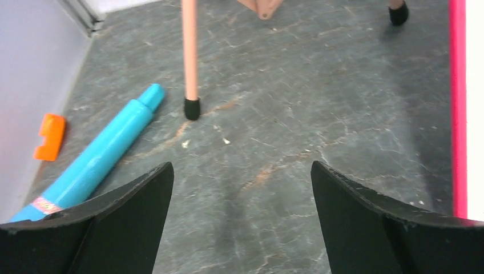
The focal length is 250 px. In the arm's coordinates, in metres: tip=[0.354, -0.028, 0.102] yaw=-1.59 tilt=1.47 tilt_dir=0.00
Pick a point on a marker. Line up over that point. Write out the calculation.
Marker: at (69, 191)
Going straight down, the gripper lands at: (264, 213)
Gap right in the image ~ -0.184 m
Gap up in the image ~ 0.023 m
Image right, in the arm's axes = (cos(yaw), sin(yaw)) = (cos(-1.59), sin(-1.59)) = (-0.019, -1.000)
Image up, in the arm's axes = (-sin(yaw), cos(yaw)) = (1.000, -0.019)
Move = gap right * image right + gap up * image up = -0.184 * (-0.019, -1.000) + 0.023 * (1.000, -0.019) = (0.026, 0.184) m
Goal = tip + move = (0.354, -0.028) + (0.026, 0.184) = (0.380, 0.156) m
Distance to move = sqrt(0.026**2 + 0.184**2) = 0.186 m
Lined up before the move (within 0.02 m)? 0.186 >= 0.02, so no
